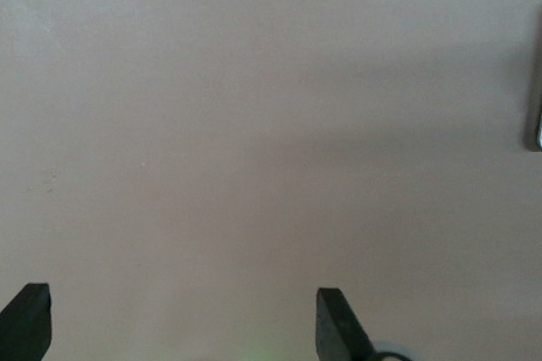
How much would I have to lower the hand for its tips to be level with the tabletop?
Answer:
~45.1 cm
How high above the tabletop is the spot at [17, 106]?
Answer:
~0.0 cm
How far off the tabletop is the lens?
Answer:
~59.4 cm
